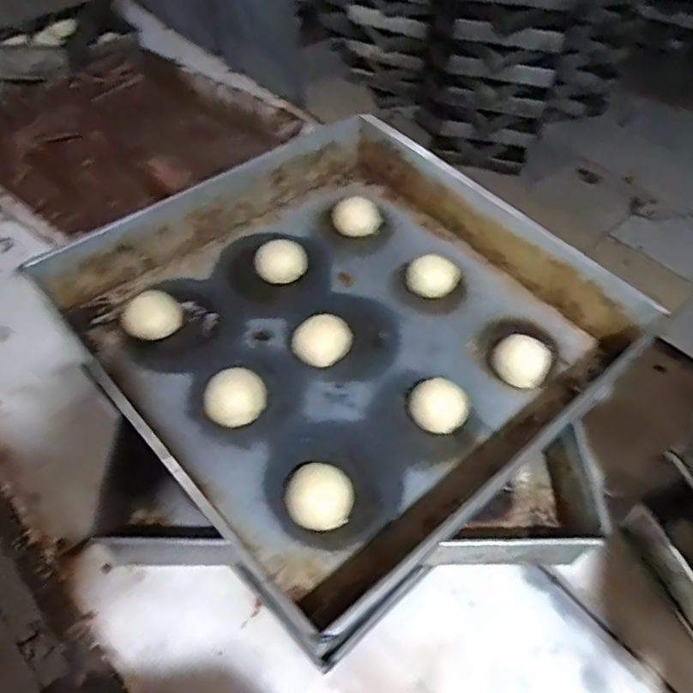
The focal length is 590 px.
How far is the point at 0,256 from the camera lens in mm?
800

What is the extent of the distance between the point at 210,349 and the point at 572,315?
0.36 m

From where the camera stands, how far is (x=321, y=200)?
0.68m

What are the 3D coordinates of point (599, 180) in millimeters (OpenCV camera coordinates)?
(1023, -672, 2376)

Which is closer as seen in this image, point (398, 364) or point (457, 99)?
point (398, 364)

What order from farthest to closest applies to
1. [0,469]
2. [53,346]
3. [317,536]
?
[53,346], [0,469], [317,536]

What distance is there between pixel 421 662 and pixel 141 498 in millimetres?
290

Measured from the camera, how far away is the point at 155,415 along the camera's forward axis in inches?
19.63

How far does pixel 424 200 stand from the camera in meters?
0.66

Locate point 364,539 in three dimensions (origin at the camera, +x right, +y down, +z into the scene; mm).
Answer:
(14, 147, 447)

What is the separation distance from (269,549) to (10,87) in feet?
3.04

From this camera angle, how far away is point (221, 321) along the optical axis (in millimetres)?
574

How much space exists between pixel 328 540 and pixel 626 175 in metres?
2.47

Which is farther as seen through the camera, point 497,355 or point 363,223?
point 363,223

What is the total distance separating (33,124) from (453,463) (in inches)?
31.93

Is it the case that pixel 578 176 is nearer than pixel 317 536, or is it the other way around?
pixel 317 536

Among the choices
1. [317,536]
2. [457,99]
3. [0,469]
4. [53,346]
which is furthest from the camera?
[457,99]

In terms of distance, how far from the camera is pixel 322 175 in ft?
2.29

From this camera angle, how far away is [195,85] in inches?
37.80

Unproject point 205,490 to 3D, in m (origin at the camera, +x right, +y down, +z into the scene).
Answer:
(-0.114, 0.116, 0.473)

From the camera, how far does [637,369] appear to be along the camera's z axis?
0.73m

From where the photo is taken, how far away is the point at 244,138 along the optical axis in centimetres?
96.2

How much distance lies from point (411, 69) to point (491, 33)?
465mm
